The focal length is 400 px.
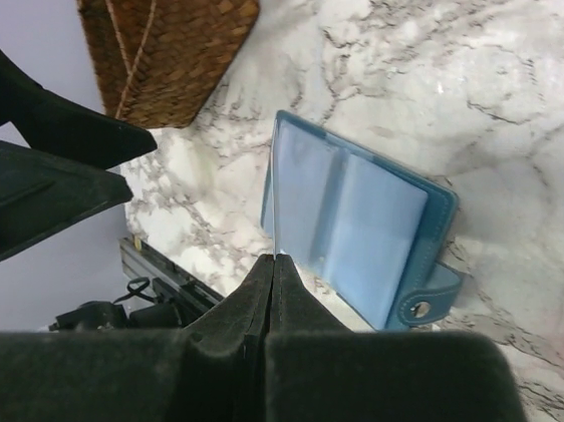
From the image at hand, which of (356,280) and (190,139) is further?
(190,139)

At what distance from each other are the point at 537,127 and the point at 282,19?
191 millimetres

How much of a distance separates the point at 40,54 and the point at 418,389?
2.521 ft

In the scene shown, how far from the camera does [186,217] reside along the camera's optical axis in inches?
19.23

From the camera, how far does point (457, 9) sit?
18.2 cm

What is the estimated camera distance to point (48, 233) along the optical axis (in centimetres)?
19.8

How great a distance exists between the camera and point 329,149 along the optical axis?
25.1 cm

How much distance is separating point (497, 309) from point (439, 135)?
91 mm

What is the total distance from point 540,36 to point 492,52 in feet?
0.064

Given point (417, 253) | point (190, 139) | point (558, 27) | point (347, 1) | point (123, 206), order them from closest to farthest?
point (558, 27), point (417, 253), point (347, 1), point (190, 139), point (123, 206)

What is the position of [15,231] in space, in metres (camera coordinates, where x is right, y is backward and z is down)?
(-0.132, -0.197, 0.010)

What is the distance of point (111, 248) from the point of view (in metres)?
0.765

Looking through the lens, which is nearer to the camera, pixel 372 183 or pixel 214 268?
pixel 372 183

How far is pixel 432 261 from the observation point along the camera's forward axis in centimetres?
20.7

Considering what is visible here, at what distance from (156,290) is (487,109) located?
54.1 cm

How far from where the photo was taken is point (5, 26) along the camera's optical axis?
602 mm

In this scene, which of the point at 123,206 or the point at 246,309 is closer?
the point at 246,309

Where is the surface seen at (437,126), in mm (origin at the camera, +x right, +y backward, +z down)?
(80, -200, -43)

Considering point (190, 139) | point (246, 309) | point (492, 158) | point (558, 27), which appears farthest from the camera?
point (190, 139)

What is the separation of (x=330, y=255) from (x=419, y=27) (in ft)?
0.482

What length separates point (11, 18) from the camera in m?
0.604

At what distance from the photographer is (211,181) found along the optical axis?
0.416 m

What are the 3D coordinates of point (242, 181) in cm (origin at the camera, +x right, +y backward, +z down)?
(-3.6, -36.4, -2.7)
